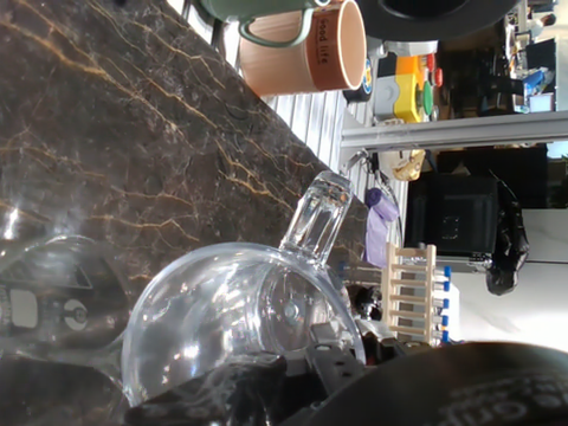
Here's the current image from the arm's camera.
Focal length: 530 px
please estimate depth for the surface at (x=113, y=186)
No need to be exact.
37 cm.
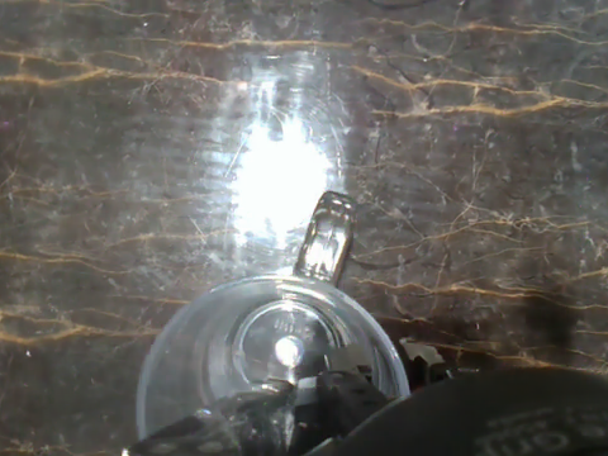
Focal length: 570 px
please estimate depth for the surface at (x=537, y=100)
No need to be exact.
33 cm.
